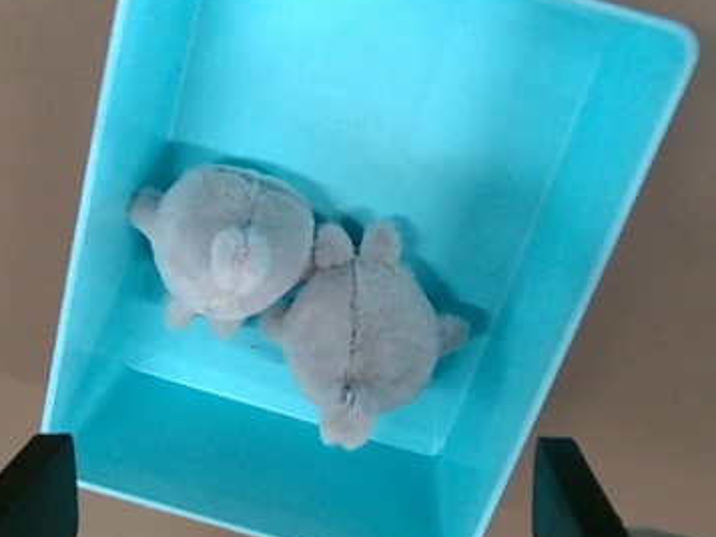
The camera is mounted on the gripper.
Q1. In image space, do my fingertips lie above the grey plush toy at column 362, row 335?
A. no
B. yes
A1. A

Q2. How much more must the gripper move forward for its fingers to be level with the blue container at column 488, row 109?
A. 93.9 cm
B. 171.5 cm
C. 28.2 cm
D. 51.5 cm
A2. C

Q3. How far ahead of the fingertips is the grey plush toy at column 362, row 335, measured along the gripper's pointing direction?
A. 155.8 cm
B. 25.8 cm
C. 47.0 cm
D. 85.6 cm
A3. B

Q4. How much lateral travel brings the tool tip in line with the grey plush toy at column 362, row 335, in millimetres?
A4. Right: 15 mm.

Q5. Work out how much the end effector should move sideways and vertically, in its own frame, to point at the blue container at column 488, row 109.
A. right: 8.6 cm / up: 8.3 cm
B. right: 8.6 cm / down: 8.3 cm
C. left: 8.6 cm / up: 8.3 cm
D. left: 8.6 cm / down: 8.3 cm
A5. A

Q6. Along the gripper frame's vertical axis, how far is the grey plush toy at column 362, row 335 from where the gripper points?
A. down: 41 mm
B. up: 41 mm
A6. A

